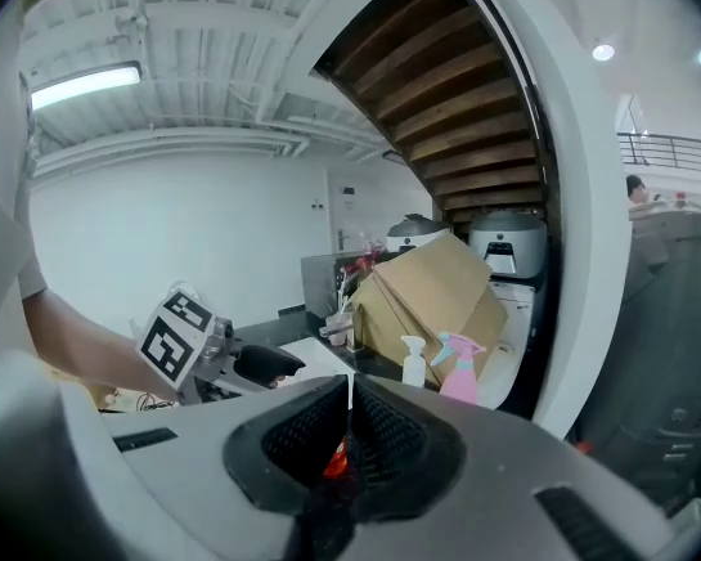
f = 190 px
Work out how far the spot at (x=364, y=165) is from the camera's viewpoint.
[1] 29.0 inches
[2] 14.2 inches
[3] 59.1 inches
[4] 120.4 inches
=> [4]
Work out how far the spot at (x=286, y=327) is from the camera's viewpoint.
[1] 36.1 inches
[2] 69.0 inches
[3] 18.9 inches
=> [1]
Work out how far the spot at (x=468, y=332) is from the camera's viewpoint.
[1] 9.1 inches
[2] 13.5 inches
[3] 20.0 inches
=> [3]
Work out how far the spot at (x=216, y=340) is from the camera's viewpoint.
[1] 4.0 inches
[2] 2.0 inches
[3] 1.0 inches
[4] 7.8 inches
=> [4]
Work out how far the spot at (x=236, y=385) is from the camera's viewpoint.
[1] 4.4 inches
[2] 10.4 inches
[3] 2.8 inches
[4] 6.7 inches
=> [4]
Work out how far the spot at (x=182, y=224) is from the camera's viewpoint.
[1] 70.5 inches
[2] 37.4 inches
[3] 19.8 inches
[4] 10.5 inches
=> [1]
